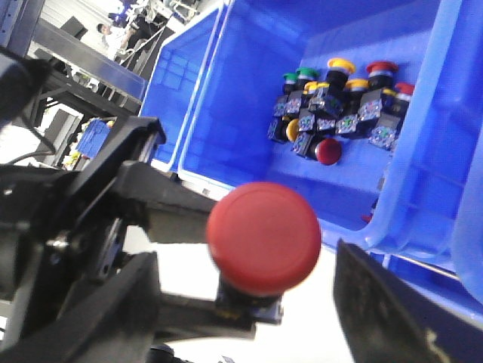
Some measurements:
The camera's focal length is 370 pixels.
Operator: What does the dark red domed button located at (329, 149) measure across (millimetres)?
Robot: 39 millimetres.
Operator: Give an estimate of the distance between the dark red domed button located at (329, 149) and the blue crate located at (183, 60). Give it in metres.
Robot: 0.681 metres.
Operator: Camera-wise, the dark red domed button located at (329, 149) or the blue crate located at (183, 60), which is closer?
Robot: The dark red domed button.
